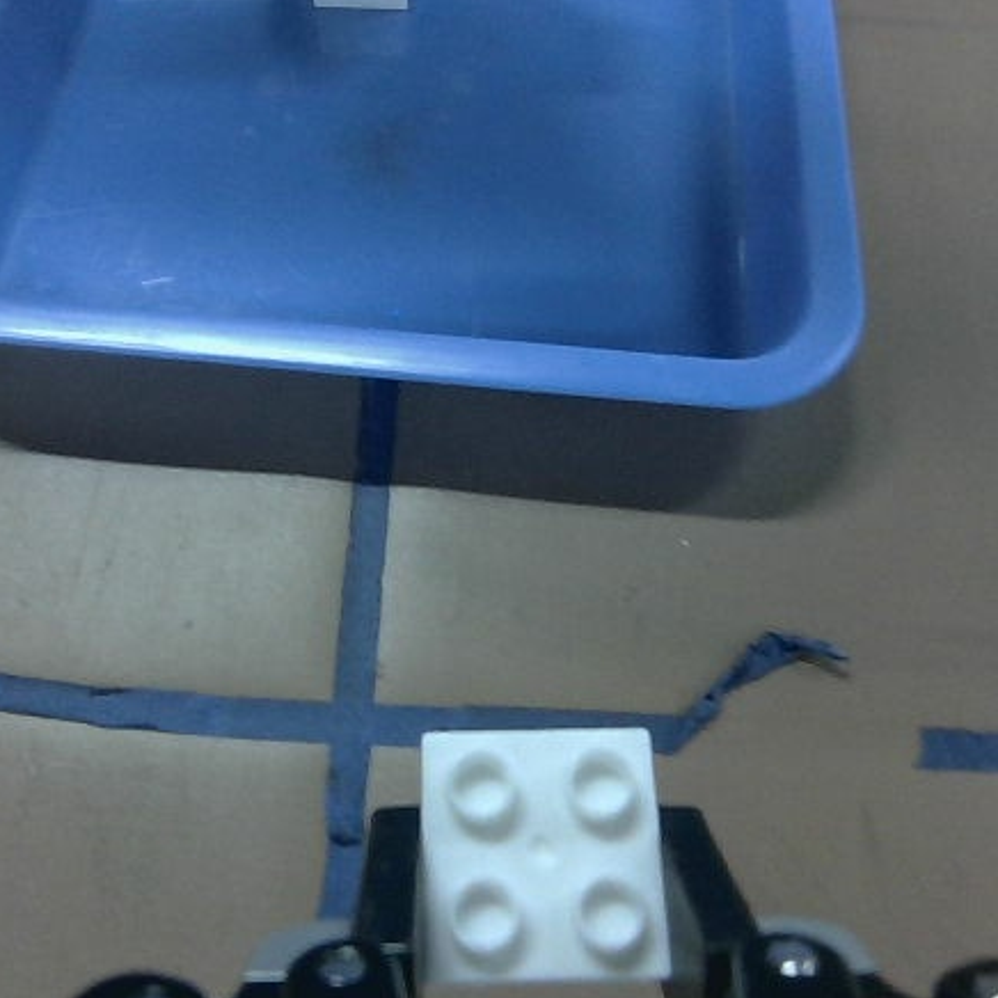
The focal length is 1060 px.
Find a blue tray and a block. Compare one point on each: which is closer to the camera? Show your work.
Blue tray: pixel (561, 177), depth ≈ 33.3 cm
Block: pixel (541, 836), depth ≈ 14.3 cm
Depths: 14.3 < 33.3
Closer to the camera: block
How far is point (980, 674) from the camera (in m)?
0.26
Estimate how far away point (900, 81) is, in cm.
35.6
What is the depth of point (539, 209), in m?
0.33
